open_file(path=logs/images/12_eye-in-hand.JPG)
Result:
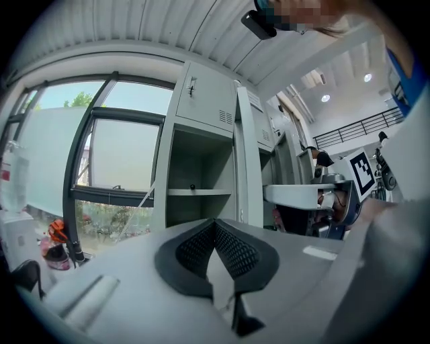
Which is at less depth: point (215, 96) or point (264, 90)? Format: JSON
{"result": "point (215, 96)"}
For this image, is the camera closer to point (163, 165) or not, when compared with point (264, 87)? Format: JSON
{"result": true}
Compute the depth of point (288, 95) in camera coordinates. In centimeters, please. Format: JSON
{"result_cm": 349.4}
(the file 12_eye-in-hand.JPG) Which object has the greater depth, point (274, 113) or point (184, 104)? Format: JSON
{"result": "point (274, 113)"}
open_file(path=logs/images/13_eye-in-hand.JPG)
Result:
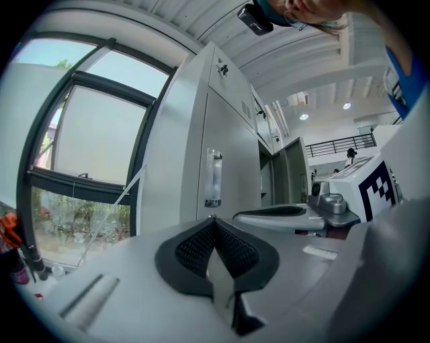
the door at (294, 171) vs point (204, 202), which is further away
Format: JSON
{"result": "door at (294, 171)"}
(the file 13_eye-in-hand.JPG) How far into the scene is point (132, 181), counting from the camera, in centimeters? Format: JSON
{"result_cm": 39.3}
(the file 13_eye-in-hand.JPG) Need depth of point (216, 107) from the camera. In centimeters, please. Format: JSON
{"result_cm": 23.3}
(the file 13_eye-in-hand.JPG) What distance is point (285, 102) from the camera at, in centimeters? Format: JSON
{"result_cm": 410.0}
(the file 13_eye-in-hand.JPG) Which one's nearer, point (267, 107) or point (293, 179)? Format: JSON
{"result": "point (293, 179)"}
